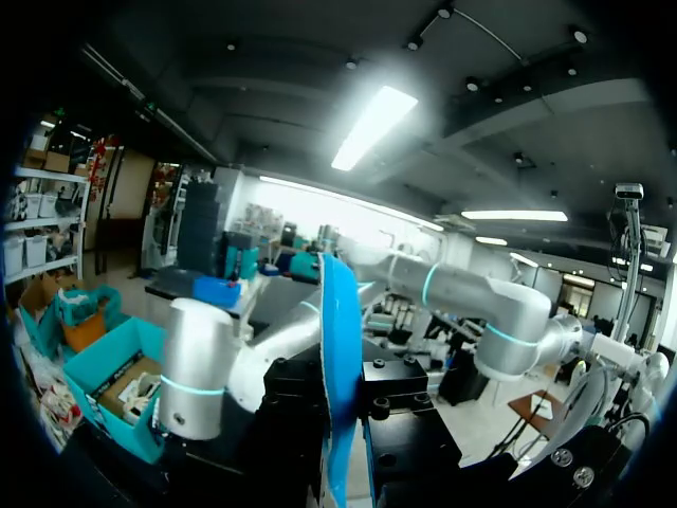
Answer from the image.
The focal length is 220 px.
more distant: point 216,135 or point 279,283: point 216,135
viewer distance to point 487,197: 3.77 metres
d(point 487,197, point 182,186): 5.88 metres
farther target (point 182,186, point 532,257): point 532,257
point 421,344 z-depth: 2.23 metres
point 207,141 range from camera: 3.20 metres
